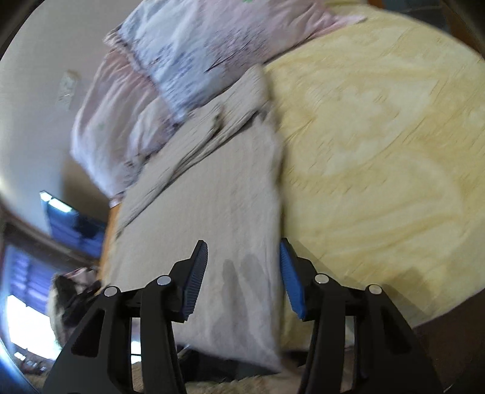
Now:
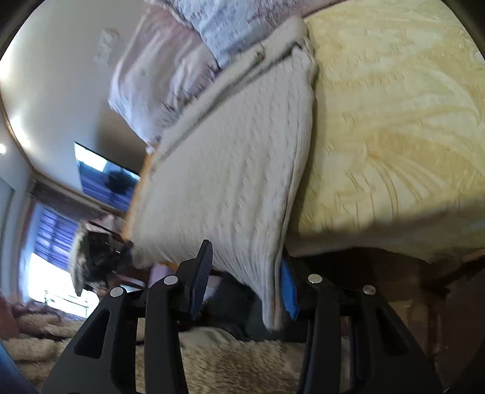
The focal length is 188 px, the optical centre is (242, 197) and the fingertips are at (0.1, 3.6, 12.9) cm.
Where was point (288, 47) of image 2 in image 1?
[248, 117]
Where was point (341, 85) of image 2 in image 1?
[311, 183]
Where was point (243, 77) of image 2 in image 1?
[201, 149]
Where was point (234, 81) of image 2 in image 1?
[191, 154]
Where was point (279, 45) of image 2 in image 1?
[238, 112]
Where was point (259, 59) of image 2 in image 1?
[217, 128]
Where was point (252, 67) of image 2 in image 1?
[210, 139]
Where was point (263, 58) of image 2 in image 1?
[221, 128]
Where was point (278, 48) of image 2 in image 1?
[237, 116]
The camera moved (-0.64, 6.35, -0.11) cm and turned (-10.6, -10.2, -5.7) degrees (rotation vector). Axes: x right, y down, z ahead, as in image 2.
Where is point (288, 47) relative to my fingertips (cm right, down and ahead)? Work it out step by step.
Same point in image 1: (248, 117)
Lens distortion: too large to triangulate
Depth ~ 17.4 cm
Right of the camera ~ 5.8 cm
Down from the camera ~ -18.8 cm
From the fingertips = (right, down, depth) - fingertips = (5.8, -18.8, 17.4) - (0.1, 3.6, 12.9) = (5.7, -22.4, 4.5) cm
Would the fingertips close on that exact spot? no
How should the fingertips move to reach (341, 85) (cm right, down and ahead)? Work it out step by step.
Same point in image 1: (311, 183)
Lens distortion: too large to triangulate
Depth ~ 11.4 cm
Right of the camera ~ 7.9 cm
Down from the camera ~ -8.9 cm
From the fingertips = (right, down, depth) - fingertips = (7.9, -8.9, 11.4) - (0.1, 3.6, 12.9) = (7.8, -12.5, -1.5) cm
Would the fingertips close on that exact spot? no
